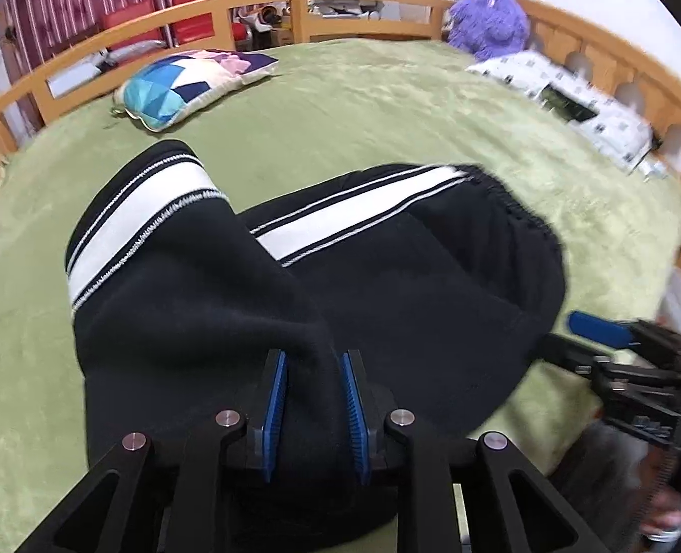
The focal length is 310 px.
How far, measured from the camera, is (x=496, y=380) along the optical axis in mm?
168

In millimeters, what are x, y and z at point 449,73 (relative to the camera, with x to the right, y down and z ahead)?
(351, -625, 771)

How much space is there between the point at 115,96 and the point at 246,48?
1.175 meters

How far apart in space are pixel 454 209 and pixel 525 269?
8.7 centimetres

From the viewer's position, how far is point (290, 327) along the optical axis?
0.139 metres

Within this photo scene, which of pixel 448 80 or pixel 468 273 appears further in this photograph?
pixel 448 80

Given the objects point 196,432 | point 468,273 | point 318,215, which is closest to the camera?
point 196,432

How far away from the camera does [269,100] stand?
1.812 ft

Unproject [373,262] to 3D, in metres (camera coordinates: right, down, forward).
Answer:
(0.027, -0.012, 0.258)

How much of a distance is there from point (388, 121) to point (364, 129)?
60 millimetres

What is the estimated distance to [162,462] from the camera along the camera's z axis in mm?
58

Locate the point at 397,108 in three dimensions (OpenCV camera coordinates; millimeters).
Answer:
(117, -327, 536)

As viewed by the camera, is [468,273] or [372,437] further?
[468,273]

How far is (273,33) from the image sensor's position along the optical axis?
139.5 cm

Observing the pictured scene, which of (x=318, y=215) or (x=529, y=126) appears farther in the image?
(x=529, y=126)

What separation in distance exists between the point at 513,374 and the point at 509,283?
8.5cm

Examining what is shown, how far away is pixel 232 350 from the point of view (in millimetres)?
132

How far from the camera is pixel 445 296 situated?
23.5 cm

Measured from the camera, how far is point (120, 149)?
1.512ft

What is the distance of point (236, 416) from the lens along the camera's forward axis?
0.242 ft

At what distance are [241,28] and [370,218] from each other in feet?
5.821

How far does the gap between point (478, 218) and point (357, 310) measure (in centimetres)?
14.3

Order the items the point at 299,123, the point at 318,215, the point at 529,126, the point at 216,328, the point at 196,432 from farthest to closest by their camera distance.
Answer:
the point at 529,126
the point at 299,123
the point at 318,215
the point at 216,328
the point at 196,432
